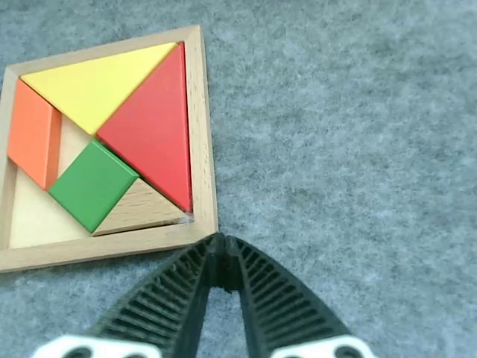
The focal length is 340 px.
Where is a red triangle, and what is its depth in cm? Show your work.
Location: (146, 130)
Endpoints: (97, 131), (187, 127)
Size in pixels = sqrt((187 - 97)**2 + (131 - 127)**2) = 90 px
Real size ~ 4.6 cm
Distance from the camera = focal length * real size / size in pixels = 340 * 4.6 / 90 = 17.4 cm
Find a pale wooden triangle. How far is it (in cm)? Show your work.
Location: (141, 209)
Endpoints: (133, 183), (140, 228)
Size in pixels = sqrt((140 - 133)**2 + (228 - 183)**2) = 46 px
Real size ~ 2.2 cm
Distance from the camera = focal length * real size / size in pixels = 340 * 2.2 / 46 = 16.3 cm
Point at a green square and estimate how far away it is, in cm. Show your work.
Location: (97, 179)
Endpoints: (69, 212), (115, 157)
Size in pixels = sqrt((115 - 69)**2 + (212 - 157)**2) = 72 px
Real size ~ 3.3 cm
Distance from the camera = focal length * real size / size in pixels = 340 * 3.3 / 72 = 15.6 cm
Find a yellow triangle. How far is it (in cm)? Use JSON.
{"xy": [86, 89], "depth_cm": 17.8}
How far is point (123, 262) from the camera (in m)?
0.154
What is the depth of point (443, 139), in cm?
14.6
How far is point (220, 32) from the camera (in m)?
0.186
